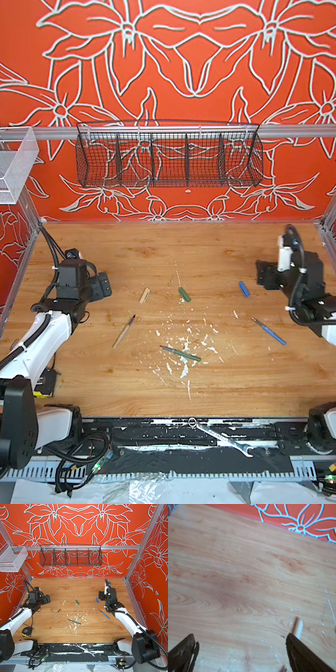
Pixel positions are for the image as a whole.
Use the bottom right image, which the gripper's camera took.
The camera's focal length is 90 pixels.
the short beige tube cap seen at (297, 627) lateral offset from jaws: right: 14.9 cm
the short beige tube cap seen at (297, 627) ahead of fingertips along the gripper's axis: 10.6 cm
